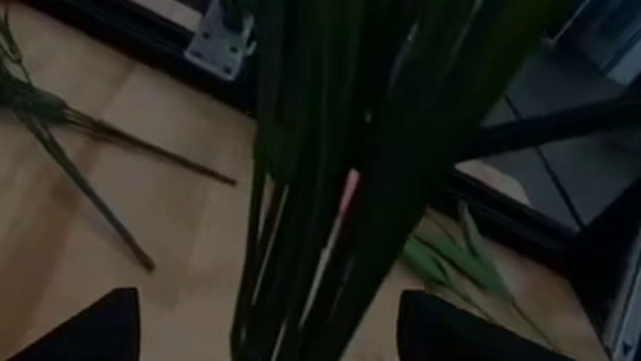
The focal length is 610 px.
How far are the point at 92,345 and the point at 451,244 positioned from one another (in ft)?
1.681

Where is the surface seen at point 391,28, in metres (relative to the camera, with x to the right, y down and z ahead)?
(0.009, -0.020, 0.085)

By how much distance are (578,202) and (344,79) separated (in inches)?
160.04

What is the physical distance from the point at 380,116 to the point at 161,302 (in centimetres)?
26.5

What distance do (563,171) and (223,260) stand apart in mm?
4145

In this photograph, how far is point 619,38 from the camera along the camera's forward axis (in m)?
5.484

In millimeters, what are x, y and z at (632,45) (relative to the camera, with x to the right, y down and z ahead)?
(2504, -1085, 5458)

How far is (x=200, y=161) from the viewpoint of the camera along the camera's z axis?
45.7cm

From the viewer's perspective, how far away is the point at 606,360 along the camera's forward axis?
0.561 m

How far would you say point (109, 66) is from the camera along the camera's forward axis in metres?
0.495

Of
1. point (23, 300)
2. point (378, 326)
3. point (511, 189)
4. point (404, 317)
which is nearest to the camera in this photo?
point (404, 317)

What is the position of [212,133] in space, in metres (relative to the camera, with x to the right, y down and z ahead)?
(-0.090, -0.039, 0.496)

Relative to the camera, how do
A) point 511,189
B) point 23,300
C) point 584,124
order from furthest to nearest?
point 511,189
point 584,124
point 23,300

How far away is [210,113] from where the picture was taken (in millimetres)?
525

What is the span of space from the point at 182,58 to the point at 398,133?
47.6 cm

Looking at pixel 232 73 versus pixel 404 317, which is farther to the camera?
pixel 232 73

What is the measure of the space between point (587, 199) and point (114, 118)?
157.34 inches

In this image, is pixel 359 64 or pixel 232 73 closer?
pixel 359 64

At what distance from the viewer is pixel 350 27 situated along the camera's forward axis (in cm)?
8.5

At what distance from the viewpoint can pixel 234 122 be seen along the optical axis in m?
0.536

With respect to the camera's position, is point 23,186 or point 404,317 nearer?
point 404,317

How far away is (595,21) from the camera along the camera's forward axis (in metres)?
5.512

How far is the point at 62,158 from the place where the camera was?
0.360 m
